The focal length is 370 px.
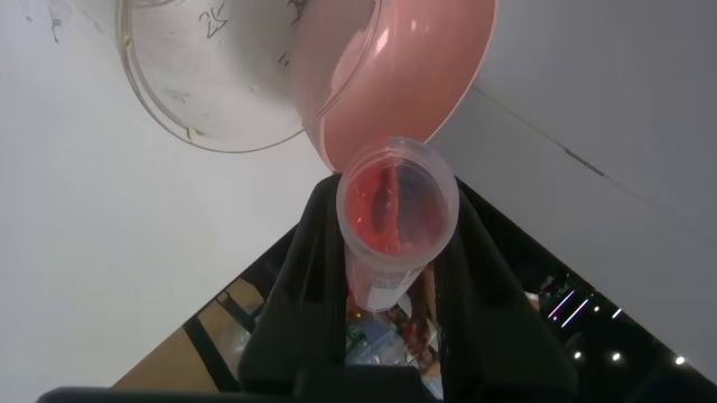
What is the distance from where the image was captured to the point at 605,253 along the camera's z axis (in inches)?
18.91

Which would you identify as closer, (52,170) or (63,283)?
(52,170)

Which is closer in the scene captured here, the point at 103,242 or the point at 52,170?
the point at 52,170

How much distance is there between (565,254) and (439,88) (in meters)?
0.45

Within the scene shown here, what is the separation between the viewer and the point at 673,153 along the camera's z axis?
28.4 centimetres

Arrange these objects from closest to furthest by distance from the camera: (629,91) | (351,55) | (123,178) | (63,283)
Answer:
(351,55) → (123,178) → (63,283) → (629,91)

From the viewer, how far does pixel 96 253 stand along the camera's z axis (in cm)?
24.2

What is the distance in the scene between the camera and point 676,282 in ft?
1.32

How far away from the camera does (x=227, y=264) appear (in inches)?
14.17

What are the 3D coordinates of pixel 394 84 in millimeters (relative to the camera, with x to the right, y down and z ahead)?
(32, -98, 294)

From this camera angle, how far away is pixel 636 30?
23.9cm

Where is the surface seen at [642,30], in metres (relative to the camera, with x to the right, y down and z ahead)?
(0.189, -0.115, 0.237)

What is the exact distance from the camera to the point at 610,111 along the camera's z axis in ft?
0.99

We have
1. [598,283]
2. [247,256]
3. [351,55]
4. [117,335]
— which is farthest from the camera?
[598,283]

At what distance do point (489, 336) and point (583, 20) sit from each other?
0.29 metres

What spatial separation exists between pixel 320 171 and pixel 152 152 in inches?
6.63

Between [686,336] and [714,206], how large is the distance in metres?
0.28

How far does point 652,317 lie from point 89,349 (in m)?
0.67

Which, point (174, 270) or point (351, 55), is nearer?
point (351, 55)

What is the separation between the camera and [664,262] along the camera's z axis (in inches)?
15.41

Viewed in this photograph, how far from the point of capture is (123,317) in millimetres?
305

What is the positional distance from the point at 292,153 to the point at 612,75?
0.26 metres

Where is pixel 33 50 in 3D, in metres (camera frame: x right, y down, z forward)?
(-0.135, -0.065, 0.151)
